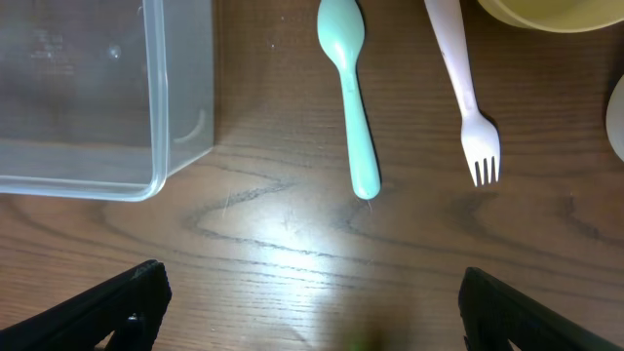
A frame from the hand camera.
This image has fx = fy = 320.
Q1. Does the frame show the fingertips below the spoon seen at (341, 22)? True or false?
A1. true

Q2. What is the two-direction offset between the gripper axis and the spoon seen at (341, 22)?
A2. right 22 millimeters, then up 76 millimeters

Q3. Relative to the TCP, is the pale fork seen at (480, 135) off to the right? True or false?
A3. true

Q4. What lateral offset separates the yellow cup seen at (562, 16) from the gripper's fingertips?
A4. right 164 millimeters

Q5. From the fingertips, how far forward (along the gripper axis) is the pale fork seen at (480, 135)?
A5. 152 millimeters

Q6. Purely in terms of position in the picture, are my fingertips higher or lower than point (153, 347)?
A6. higher

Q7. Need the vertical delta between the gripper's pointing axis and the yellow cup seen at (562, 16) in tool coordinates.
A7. up 80 millimeters

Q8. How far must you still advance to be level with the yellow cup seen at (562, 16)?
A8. 158 millimeters

